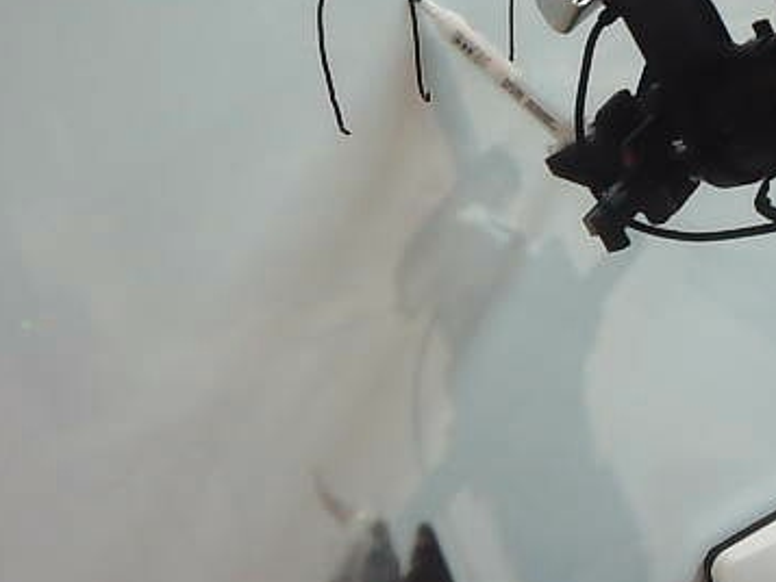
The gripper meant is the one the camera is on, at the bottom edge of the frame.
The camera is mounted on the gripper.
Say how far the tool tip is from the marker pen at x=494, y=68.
roughly 44.1cm

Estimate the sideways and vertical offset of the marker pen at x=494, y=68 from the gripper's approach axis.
right by 0.6cm, down by 13.0cm

